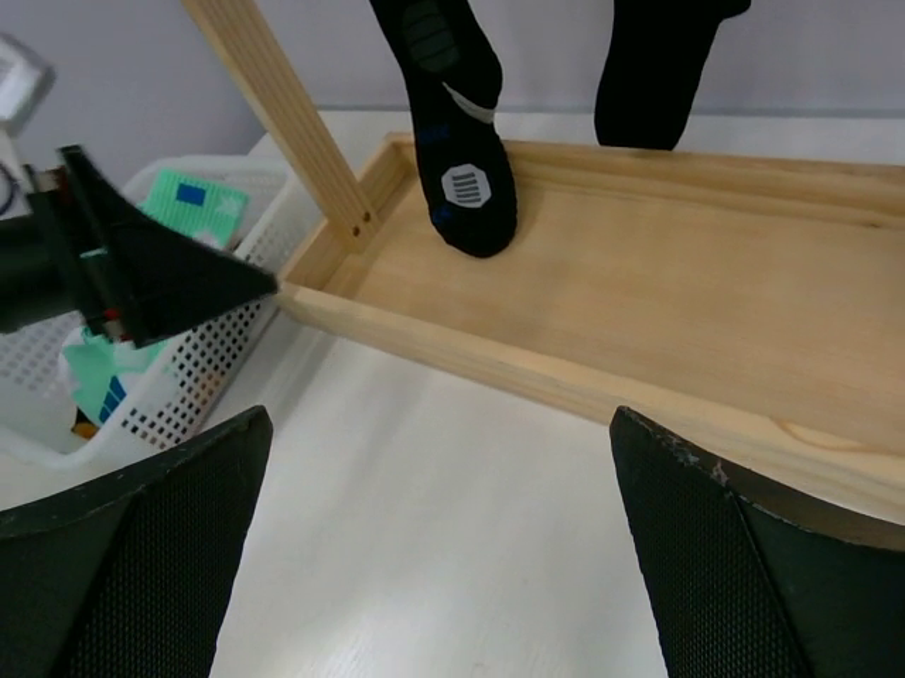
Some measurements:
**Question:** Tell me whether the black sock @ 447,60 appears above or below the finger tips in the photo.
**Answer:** above

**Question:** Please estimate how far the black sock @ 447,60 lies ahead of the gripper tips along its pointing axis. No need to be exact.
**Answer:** 37 cm

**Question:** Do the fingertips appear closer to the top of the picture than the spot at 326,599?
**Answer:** yes

